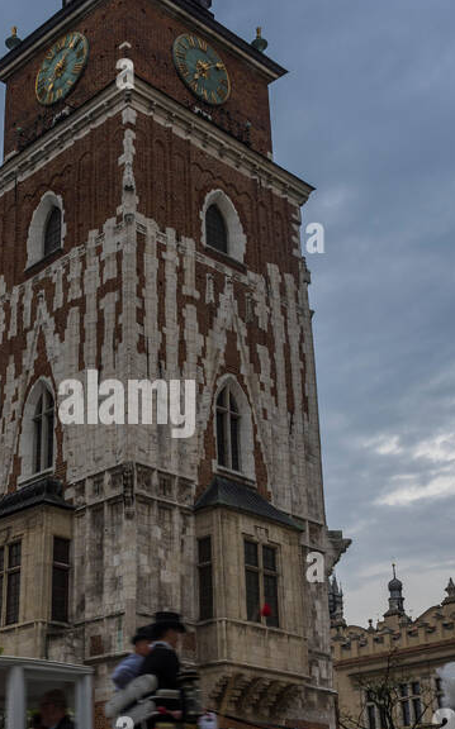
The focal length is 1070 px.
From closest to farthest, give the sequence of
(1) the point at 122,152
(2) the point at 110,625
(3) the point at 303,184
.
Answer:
(2) the point at 110,625, (1) the point at 122,152, (3) the point at 303,184

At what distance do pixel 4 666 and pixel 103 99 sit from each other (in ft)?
94.0

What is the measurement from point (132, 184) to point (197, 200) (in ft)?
9.22

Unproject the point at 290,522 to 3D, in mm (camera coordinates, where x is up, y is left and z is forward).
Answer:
(-4554, -1810, 30834)

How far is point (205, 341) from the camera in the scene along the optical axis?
32.0 meters

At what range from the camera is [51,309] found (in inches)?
1288

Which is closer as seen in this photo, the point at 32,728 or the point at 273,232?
the point at 32,728

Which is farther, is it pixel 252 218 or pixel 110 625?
pixel 252 218

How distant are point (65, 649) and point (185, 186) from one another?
14820mm

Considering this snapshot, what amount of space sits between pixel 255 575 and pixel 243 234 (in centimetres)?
1180

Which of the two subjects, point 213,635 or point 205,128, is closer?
point 213,635

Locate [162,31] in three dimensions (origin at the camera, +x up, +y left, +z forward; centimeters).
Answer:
(1095, 220, 3631)

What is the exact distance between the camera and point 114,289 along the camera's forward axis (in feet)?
101

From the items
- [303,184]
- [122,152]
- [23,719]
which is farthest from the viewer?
[303,184]

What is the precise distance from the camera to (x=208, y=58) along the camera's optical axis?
124 feet

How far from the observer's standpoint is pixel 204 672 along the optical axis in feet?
89.5

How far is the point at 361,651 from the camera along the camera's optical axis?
174 ft

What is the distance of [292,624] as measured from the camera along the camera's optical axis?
29.5 meters

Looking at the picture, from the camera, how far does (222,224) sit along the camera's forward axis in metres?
35.6

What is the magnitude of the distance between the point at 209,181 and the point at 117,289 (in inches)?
245

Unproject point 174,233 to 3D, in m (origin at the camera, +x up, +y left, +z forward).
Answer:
(3.92, 1.64, 32.55)

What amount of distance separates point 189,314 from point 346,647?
93.5ft

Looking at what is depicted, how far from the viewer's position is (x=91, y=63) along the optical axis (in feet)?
117
